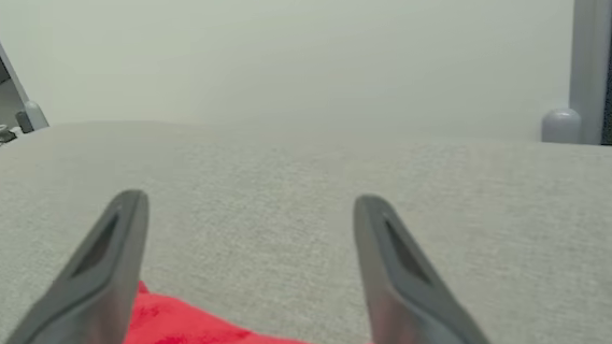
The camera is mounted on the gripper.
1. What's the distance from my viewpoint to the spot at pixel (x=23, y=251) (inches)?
~13.9 in.
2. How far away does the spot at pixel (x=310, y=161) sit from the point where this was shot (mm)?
~402 mm.
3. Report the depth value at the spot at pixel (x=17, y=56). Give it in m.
~1.036 m.
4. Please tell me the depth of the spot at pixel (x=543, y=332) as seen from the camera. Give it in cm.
~22.4 cm.
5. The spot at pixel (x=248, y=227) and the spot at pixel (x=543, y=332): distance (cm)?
~17.5 cm.
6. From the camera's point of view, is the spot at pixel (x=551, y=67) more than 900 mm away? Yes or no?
No.
